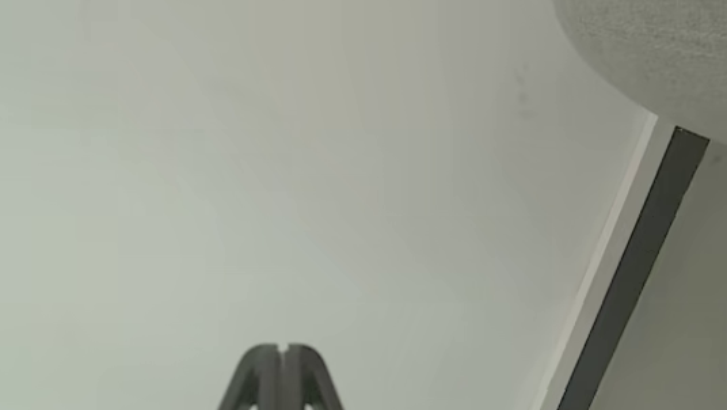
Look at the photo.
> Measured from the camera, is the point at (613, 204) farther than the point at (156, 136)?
yes
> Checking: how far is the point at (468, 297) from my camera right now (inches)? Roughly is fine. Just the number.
28
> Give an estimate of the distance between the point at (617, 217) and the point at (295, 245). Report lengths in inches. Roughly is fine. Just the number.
13
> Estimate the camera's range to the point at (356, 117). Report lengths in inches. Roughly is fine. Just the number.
25
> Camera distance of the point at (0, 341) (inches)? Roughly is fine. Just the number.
25
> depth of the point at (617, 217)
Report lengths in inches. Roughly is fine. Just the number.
28
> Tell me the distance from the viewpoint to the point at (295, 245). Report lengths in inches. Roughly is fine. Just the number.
26
